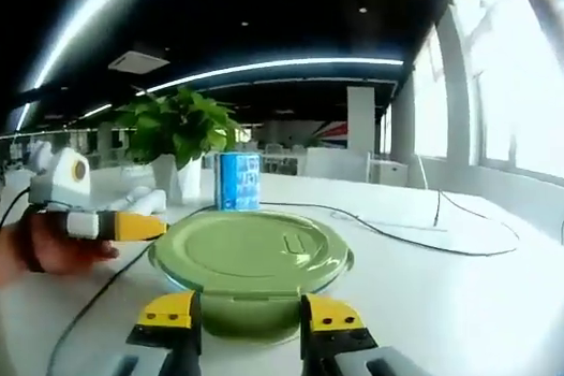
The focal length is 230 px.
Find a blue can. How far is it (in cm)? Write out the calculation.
Position in the image: (238, 182)
Edges: (216, 181), (260, 181)
Apparent size = 260 - 216 = 44 px
Real size ~ 10.4 cm
Depth = focal length * real size / apparent size = 230 * 10.4 / 44 = 54.4 cm
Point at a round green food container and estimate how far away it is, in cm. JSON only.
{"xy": [251, 278], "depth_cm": 12.7}
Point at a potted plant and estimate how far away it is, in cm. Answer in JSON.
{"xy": [179, 133], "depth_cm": 53.7}
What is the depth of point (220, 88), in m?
5.08
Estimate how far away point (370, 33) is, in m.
2.53
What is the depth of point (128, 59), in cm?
295.2
